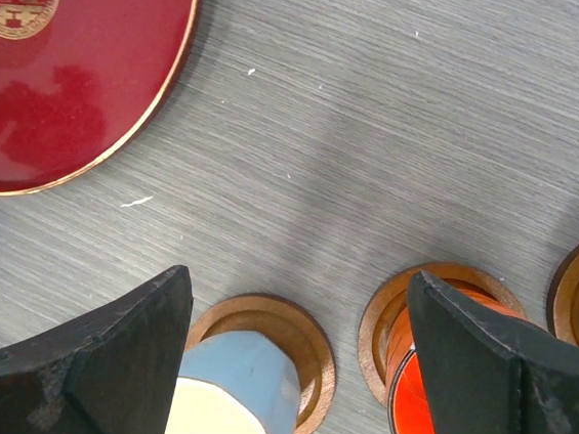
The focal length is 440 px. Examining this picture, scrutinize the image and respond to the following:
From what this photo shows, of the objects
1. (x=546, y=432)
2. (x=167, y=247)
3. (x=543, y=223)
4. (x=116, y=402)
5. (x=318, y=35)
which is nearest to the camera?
(x=546, y=432)

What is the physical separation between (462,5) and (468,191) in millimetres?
119

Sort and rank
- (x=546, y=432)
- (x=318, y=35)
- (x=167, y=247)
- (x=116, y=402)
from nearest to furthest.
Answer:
1. (x=546, y=432)
2. (x=116, y=402)
3. (x=318, y=35)
4. (x=167, y=247)

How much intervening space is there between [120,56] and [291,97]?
5.00 inches

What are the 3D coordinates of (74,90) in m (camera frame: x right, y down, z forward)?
(-0.156, -0.092, 0.327)

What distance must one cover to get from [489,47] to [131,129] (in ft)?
0.78

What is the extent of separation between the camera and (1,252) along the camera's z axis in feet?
1.14

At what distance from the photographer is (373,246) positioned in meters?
0.29

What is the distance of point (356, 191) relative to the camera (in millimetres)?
295

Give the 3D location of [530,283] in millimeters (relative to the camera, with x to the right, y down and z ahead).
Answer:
(155, 42, 276)

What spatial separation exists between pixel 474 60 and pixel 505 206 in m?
0.10

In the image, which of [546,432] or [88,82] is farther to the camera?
[88,82]

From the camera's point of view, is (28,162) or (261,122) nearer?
(261,122)

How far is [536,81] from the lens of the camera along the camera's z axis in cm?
27.1

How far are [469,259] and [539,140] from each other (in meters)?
0.09

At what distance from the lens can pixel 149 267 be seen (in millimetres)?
325

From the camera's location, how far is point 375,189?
29.2 centimetres

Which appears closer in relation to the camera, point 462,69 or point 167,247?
point 462,69

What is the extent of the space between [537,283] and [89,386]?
0.28 metres

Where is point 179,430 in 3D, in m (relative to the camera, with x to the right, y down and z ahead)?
(-0.048, 0.095, 0.196)

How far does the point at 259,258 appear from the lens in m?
0.31

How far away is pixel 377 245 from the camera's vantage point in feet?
0.96

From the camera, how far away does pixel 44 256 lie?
13.41 inches
